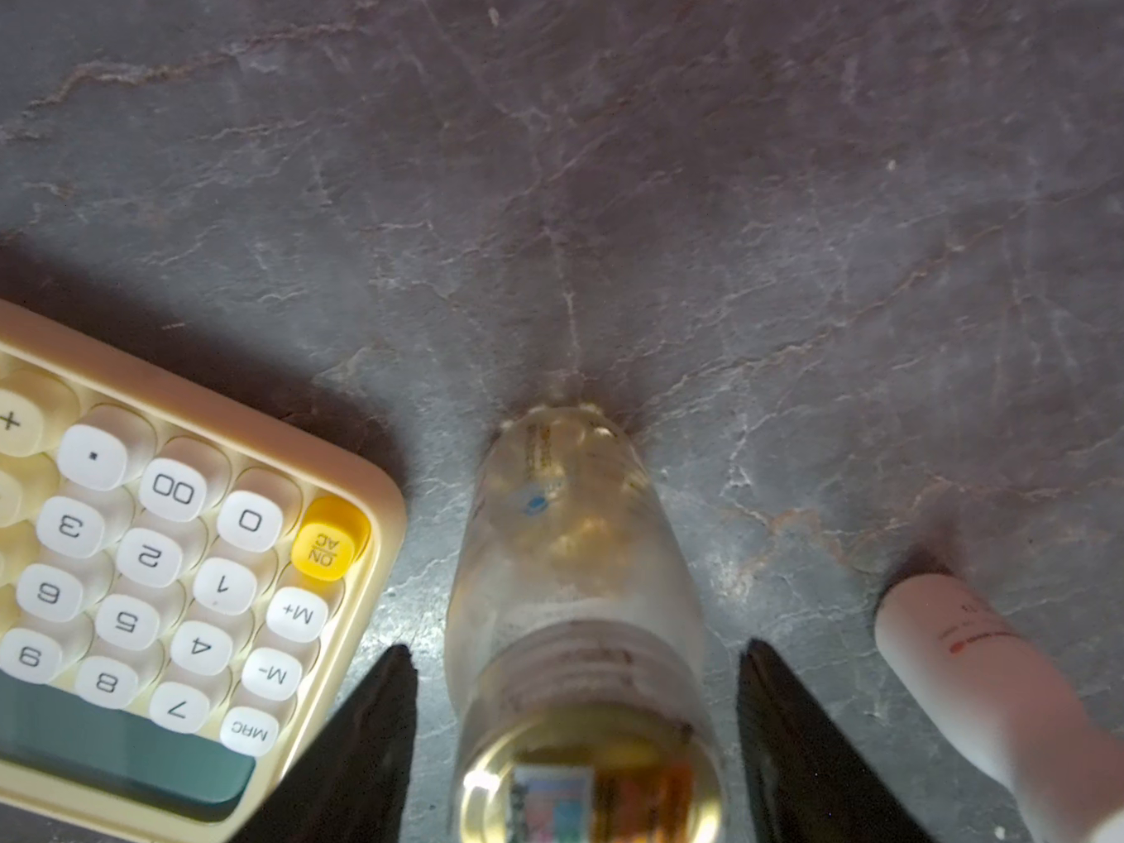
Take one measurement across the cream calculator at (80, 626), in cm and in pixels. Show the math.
Physical size: about 12.1 cm
Edge pixels: (21, 806), (166, 371)
Size in pixels = sqrt((166 - 21)^2 + (806 - 371)^2) = 459 px
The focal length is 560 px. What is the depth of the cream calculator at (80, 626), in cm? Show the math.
Distance from the camera = focal length * physical size / size in pixels = 560 * 12.1 / 459 = 14.8 cm
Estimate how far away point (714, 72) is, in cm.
14.4
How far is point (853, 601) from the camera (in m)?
0.18
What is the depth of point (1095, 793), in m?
0.12
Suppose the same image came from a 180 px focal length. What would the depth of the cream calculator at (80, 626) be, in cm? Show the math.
Distance from the camera = focal length * physical size / size in pixels = 180 * 12.1 / 459 = 4.7 cm
